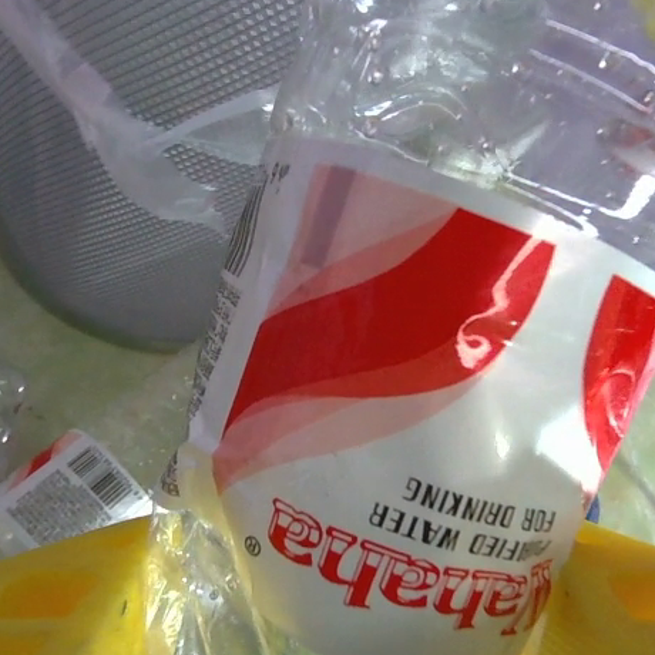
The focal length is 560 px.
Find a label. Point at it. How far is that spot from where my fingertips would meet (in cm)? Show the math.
Where the fingertips would meet: pixel (342, 506), depth ≈ 9.5 cm
Label: pixel (429, 359), depth ≈ 5.5 cm
Ahead = object depth - fingertip depth = 5.5 - 9.5 = -4.0 cm
Right of the fingertips ≈ 0.8 cm
Down from the fingertips ≈ -2.7 cm
Distance = sqrt(ahead^2 + right^2 + down^2) = sqrt((-4.0)^2 + 0.8^2 + (-2.7)^2) = 4.9 cm
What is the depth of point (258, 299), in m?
0.064
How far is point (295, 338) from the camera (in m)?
0.060
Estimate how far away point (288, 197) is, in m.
0.062
